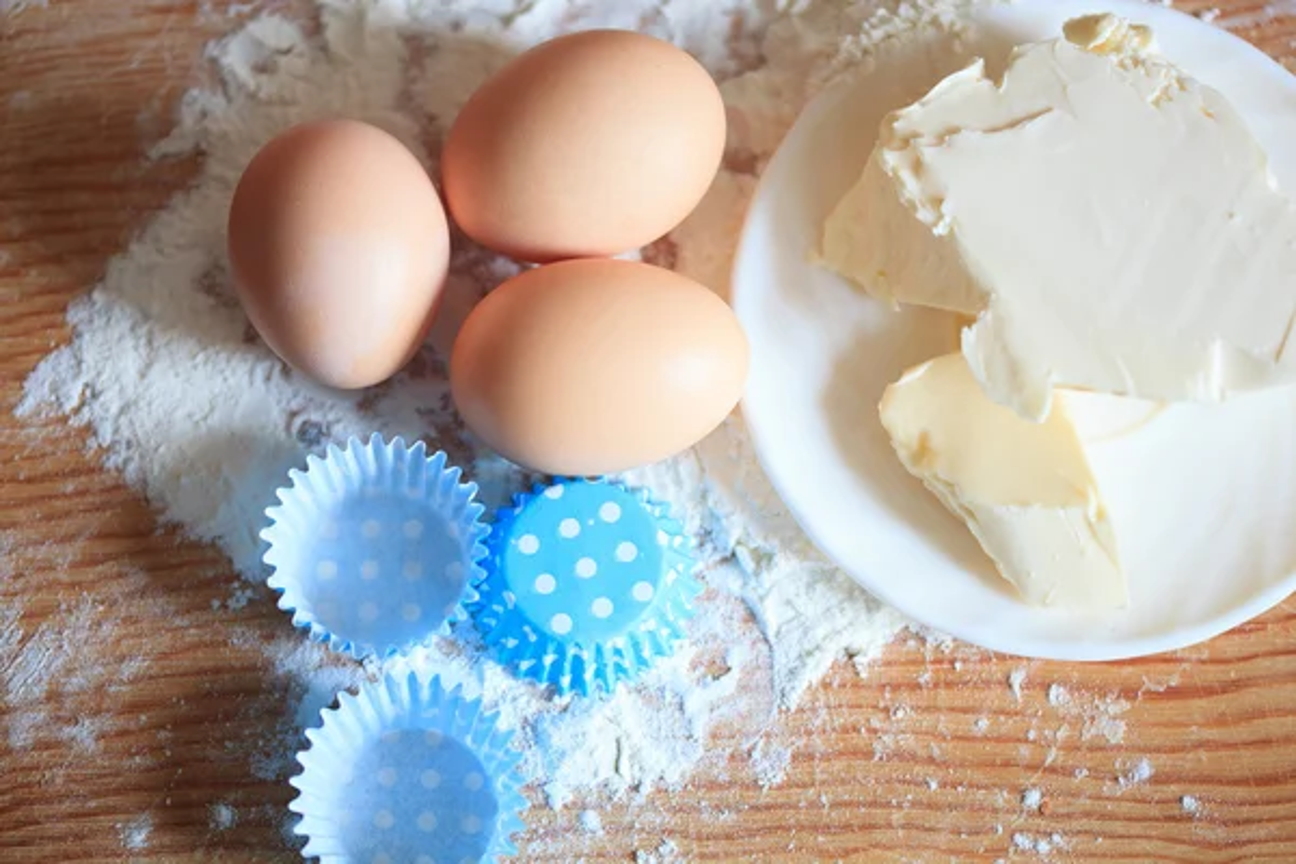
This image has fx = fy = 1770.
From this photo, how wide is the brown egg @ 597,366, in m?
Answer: around 0.041 meters
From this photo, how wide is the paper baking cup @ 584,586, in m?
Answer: around 0.046 meters
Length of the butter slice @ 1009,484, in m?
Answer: around 0.064 meters
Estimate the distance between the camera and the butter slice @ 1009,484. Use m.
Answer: around 0.352 meters
